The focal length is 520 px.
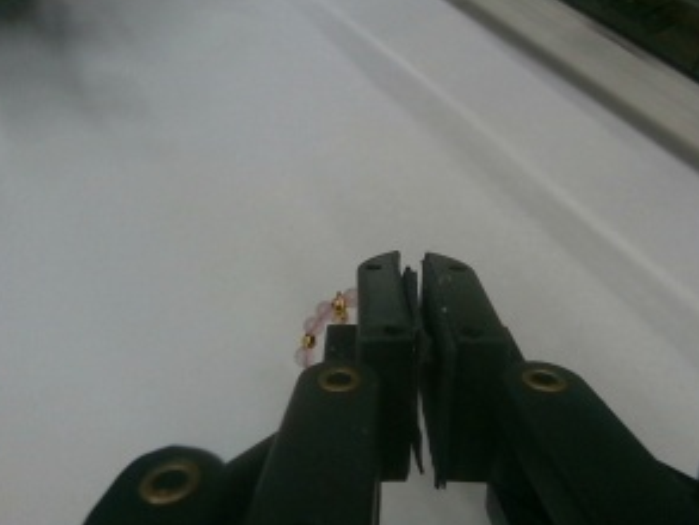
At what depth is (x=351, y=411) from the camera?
65mm

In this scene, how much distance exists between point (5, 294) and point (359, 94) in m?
0.161

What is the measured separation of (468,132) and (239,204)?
0.099m

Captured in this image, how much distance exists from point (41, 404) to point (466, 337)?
14.5 centimetres

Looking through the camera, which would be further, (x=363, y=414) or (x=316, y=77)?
(x=316, y=77)

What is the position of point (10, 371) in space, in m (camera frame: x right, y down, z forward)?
(-0.109, 0.035, 0.168)

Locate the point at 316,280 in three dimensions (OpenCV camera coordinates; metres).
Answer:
(-0.011, 0.006, 0.181)

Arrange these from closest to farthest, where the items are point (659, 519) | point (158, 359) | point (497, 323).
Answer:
point (659, 519), point (497, 323), point (158, 359)

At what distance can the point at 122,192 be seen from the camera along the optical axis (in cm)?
20.8

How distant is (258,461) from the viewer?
6.6 centimetres

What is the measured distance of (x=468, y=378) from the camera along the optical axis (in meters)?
0.075

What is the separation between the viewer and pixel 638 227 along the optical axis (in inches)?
7.36

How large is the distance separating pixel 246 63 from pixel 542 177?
147 mm

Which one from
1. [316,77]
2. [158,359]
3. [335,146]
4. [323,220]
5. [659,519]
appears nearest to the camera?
[659,519]

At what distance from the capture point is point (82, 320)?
17.7cm

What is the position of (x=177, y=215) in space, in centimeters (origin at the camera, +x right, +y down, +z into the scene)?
(-6.6, -1.8, 20.0)

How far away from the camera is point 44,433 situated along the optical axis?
0.156 m

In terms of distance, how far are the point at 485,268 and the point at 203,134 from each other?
0.131 meters

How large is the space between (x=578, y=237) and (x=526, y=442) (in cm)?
14.2

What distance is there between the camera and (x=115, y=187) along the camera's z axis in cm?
20.9

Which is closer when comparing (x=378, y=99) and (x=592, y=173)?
(x=592, y=173)

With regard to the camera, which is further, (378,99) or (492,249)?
(378,99)

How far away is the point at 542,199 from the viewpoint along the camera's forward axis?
0.643 feet
